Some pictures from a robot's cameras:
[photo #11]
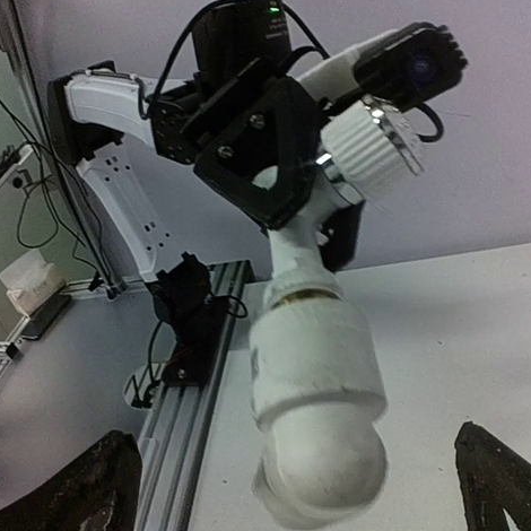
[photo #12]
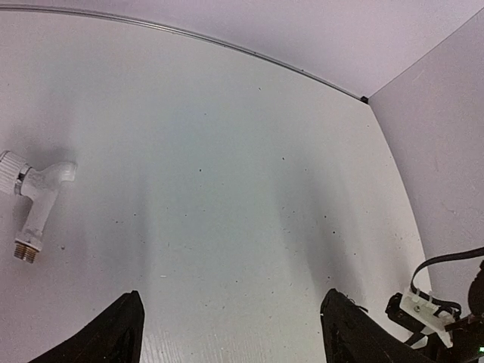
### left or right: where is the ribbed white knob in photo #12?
left

